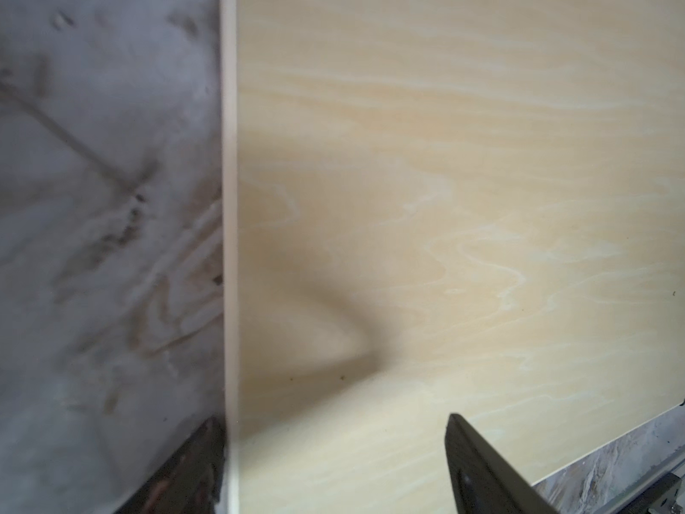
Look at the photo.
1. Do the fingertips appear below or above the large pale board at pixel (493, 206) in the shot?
below
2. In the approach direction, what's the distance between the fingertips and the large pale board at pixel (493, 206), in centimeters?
5.5
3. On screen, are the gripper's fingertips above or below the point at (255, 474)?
above
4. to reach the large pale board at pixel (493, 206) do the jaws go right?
yes
